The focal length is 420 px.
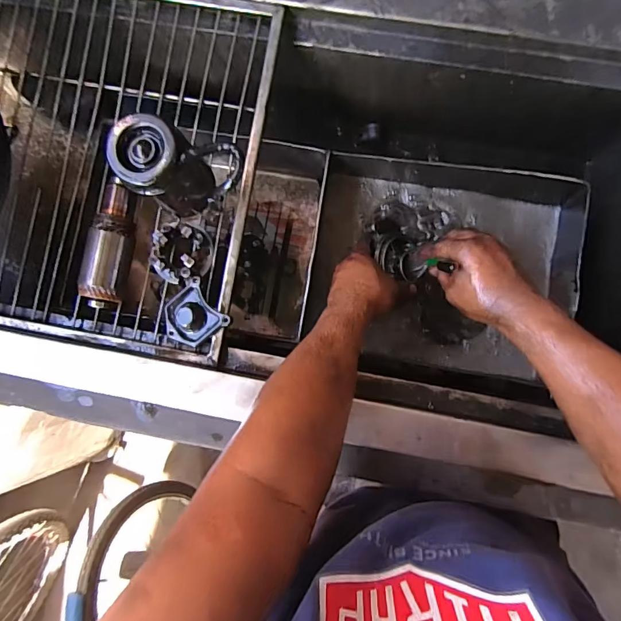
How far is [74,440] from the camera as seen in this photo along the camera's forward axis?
3.754 feet

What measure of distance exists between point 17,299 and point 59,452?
0.761m

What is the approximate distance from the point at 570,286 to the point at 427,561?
1.316ft

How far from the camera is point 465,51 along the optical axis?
50.5 centimetres

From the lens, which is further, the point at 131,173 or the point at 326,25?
the point at 326,25

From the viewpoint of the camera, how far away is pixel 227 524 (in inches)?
10.58

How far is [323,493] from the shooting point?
35.7cm

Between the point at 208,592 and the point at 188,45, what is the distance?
56.1 cm

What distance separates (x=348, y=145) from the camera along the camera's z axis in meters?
0.688

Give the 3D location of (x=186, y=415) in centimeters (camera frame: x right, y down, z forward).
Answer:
(-13.7, 11.6, 46.9)

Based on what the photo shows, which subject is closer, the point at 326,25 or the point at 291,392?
the point at 291,392

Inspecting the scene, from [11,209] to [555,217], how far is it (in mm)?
720

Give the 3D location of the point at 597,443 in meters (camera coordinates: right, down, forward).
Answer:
(0.251, 0.116, 0.370)

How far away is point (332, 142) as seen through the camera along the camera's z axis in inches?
27.32

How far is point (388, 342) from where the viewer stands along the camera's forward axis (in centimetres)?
62.7

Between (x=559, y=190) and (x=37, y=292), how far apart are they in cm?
70.6

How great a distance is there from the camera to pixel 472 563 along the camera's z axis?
31.0 centimetres

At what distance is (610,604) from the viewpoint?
3.896 ft

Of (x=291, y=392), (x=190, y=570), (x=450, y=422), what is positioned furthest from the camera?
(x=450, y=422)

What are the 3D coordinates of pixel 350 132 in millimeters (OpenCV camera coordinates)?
(65, -284, 678)

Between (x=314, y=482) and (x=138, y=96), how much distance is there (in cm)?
47.7

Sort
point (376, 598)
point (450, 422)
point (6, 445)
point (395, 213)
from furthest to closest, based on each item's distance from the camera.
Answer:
point (6, 445)
point (395, 213)
point (450, 422)
point (376, 598)

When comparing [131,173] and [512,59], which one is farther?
[512,59]
